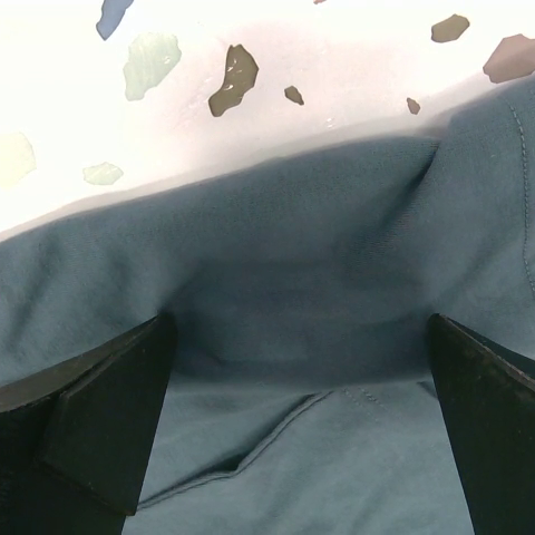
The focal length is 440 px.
1. how much further forward from the jaw tips to the slate-blue cloth at (301, 270)
0.008 meters
